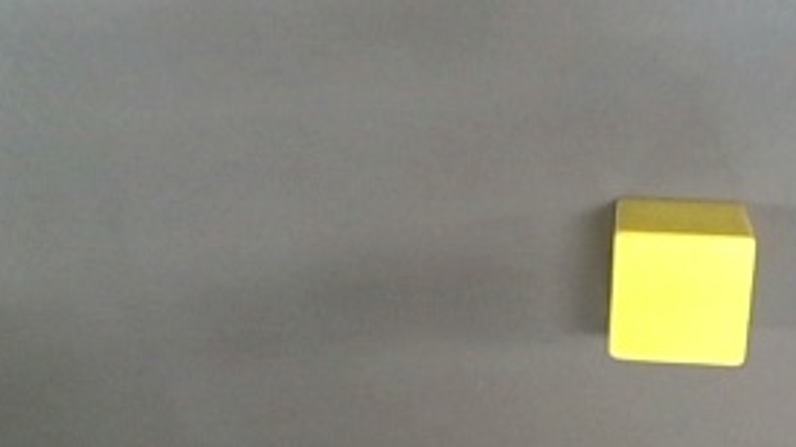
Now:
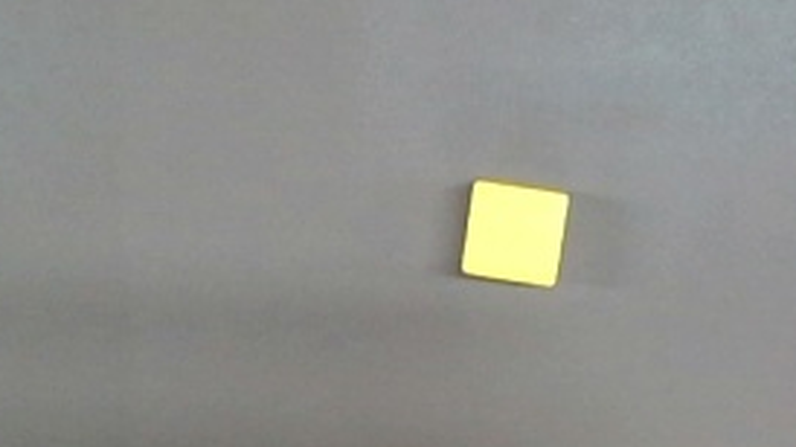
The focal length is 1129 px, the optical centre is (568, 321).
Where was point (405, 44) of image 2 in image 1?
[491, 15]
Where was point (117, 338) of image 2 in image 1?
[164, 441]
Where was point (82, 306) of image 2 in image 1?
[113, 406]
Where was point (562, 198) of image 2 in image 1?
[747, 241]
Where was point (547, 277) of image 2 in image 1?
[734, 354]
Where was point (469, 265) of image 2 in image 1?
[622, 344]
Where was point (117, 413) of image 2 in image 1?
out of view
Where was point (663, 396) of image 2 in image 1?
out of view
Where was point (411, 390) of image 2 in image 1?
out of view
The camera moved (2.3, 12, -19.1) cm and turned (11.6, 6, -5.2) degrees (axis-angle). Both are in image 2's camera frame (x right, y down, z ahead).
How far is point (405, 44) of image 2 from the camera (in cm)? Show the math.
Match in image 1: (491, 15)
Lens distortion: small
With the camera's turn undone = (491, 15) rotated by (-11.6, -6, 5.2) degrees = (393, 238)
Shift in y = 238 − 44 = 194 px
Pixels from centre = 238 − 321 = -83 px
Depth = (focal length × move down − pixels from centre × move ahead) ÷ shift = (1129 × 12 − (-83) × (-19.1)) ÷ 194 = (13548 − 1585.3) ÷ 194 = 11962.7 ÷ 194 = 61.7 cm
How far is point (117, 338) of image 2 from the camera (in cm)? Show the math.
Match in image 1: (164, 441)
Lens distortion: small
With the camera's turn undone = (164, 441) rotated by (-11.6, -6, 5.2) degrees = (-17, 645)
Shift in y = 645 − 338 = 307 px
Pixels from centre = 645 − 321 = 324 px
Depth = (focal length × move down − pixels from centre × move ahead) ÷ shift = (1129 × 12 − 324 × (-19.1)) ÷ 307 = (13548 − (-6188.4)) ÷ 307 = 19736.4 ÷ 307 = 64.3 cm
